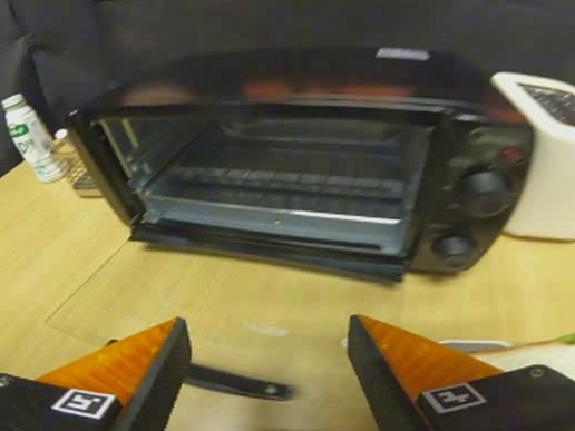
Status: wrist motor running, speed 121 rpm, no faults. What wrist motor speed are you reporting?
121 rpm
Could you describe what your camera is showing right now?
A black toaster oven sits on a light wooden table between a white bottle and a white boxy object, with my gripper's orange-padded fingers in the foreground.
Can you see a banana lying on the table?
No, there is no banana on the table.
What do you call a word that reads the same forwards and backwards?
A palindrome
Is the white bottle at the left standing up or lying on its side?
Standing upright
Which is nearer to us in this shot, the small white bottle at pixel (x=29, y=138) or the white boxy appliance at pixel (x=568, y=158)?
the white boxy appliance
